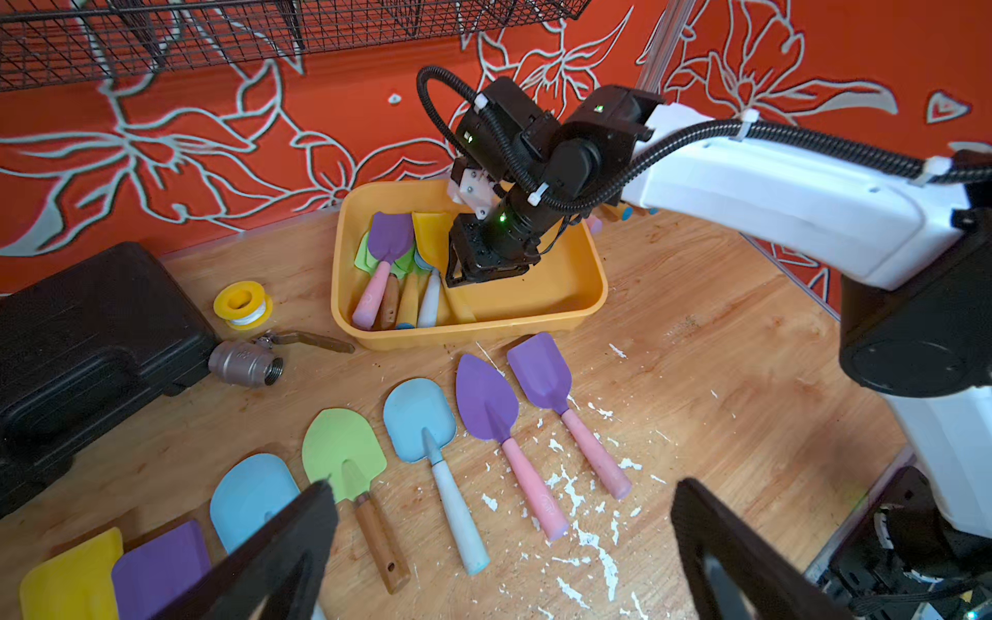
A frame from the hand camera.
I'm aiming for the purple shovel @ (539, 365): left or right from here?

right

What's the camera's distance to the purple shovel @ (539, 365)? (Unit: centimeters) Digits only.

45.9

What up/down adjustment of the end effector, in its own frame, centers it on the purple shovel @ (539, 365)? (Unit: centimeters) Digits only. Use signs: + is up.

-19.1

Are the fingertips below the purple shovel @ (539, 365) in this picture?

yes

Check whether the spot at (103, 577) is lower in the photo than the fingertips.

yes

